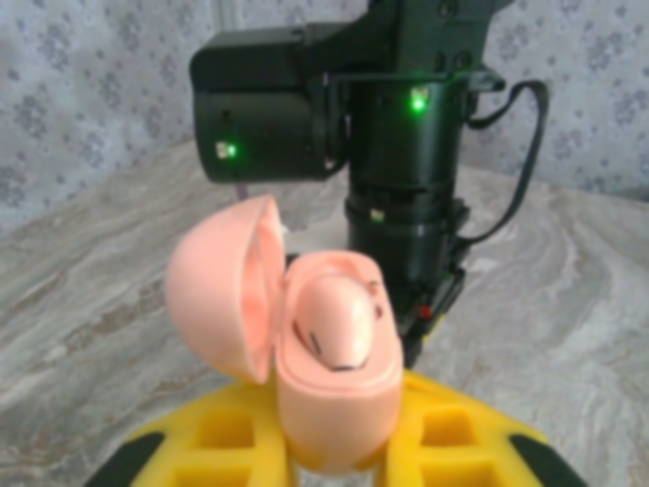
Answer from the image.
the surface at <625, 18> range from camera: 19.6 inches
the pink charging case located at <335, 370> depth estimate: 2.3 inches
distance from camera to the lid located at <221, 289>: 2.5 inches
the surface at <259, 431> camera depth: 2.5 inches
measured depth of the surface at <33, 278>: 15.3 inches
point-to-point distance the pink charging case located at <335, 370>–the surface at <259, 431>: 0.7 inches
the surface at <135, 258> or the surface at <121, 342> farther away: the surface at <135, 258>
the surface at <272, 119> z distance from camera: 6.9 inches
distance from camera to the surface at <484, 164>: 26.4 inches
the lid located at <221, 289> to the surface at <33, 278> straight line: 16.8 inches
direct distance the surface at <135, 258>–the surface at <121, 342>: 4.5 inches
